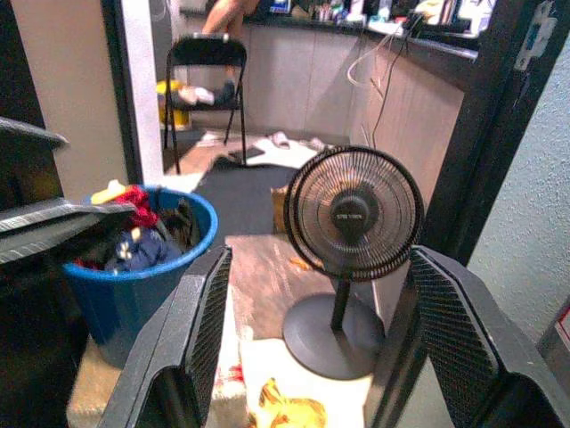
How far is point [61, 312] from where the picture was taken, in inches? About 28.9 inches from the camera.
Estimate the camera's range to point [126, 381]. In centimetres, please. It's 6.6 centimetres away.
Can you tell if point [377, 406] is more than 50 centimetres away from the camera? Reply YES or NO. YES
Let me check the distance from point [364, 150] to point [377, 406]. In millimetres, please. Just about 565 millimetres.
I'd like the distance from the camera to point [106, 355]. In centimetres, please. Maybe 69.7 centimetres.
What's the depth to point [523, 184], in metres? That's 0.437 metres.
